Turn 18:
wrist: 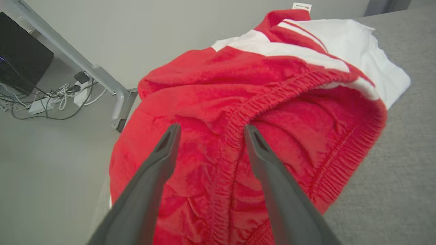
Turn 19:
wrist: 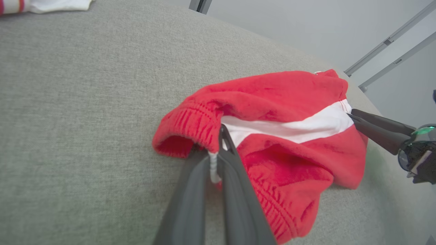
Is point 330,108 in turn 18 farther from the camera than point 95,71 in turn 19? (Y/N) N.
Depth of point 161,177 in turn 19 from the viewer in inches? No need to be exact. 5 inches.
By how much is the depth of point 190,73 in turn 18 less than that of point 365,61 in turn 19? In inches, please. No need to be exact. 34 inches.
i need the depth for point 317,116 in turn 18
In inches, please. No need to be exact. 5 inches.
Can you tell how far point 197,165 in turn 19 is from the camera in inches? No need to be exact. 3 inches.
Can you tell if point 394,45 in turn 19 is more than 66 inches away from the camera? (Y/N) N.
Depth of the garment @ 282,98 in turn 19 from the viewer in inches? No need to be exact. 7 inches.
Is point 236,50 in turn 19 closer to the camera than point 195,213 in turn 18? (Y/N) N.
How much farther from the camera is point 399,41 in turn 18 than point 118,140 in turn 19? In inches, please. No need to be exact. 3 inches.
